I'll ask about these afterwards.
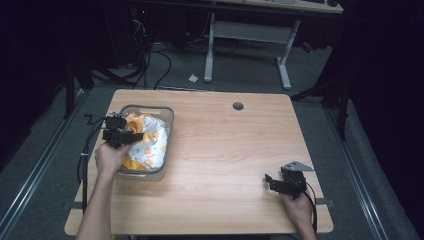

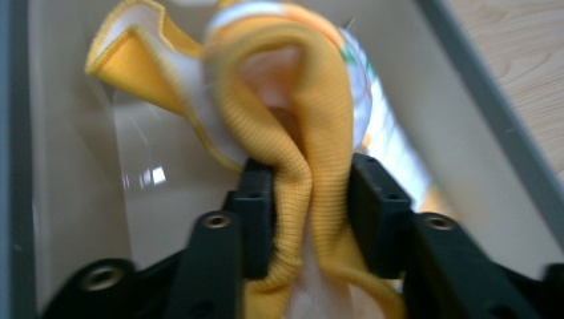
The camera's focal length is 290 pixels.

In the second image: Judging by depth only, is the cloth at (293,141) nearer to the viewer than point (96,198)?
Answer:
yep
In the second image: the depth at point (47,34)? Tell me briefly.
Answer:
Depth: 4.7 in.
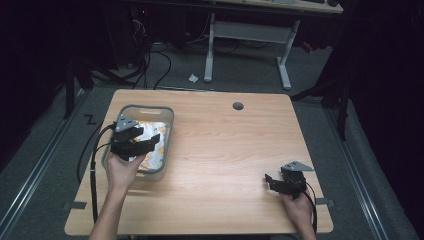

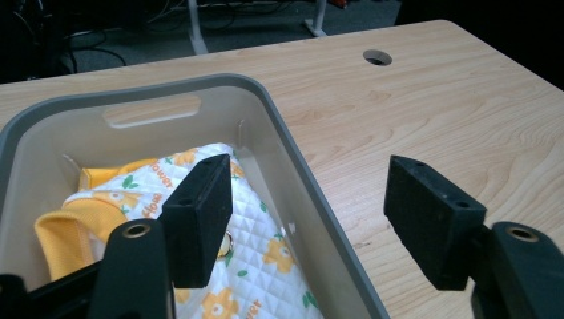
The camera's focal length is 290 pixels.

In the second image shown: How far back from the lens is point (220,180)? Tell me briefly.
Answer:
Point (220,180) sits about 7.1 in away.
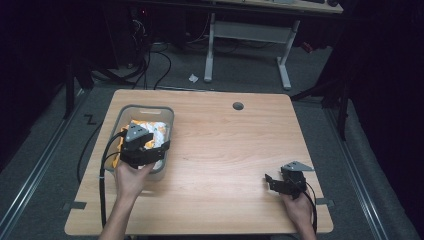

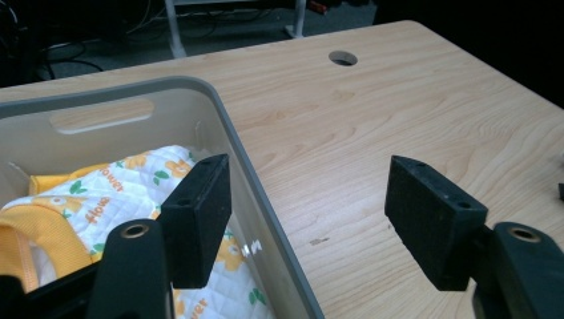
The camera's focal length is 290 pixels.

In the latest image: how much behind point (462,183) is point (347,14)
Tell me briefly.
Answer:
Depth difference is 74.2 in.
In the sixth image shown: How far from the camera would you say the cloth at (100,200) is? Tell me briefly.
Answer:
I'd say 8.7 in.
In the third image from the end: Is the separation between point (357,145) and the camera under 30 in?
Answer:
yep
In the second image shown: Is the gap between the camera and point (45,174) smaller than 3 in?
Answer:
nope
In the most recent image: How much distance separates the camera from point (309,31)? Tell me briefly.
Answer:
Looks like 77.9 in.
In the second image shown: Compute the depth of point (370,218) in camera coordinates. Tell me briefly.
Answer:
3.1 in, roughly.
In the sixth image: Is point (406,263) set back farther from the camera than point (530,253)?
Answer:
yep
